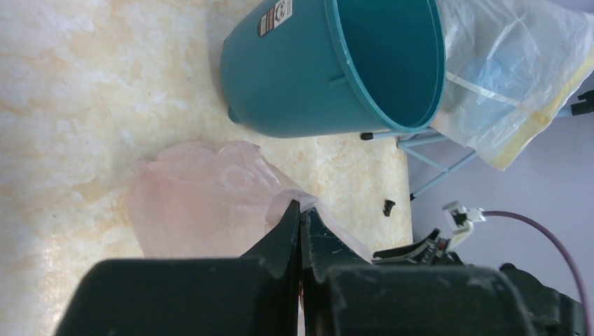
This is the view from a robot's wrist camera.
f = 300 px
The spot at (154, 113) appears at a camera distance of 41.8cm.
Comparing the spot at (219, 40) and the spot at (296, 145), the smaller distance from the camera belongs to the spot at (219, 40).
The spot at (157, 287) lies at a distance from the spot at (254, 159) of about 40.0cm.
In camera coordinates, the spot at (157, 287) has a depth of 3.2cm.
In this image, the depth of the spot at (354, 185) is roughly 71.4cm.
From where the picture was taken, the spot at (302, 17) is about 30.2cm away.
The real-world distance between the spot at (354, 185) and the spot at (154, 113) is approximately 45.7cm.
